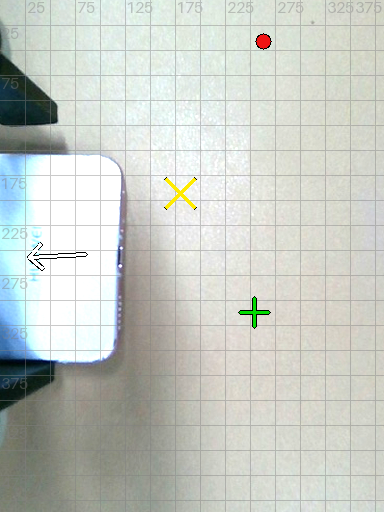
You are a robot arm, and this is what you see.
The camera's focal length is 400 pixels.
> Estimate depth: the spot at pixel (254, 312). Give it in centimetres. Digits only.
16.0
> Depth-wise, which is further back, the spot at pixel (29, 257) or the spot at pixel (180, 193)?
spot at pixel (180, 193)
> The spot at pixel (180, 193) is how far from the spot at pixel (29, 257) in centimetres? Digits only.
6.2
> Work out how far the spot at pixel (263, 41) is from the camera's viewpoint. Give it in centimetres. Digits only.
17.2
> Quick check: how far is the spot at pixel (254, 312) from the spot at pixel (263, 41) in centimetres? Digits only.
11.3
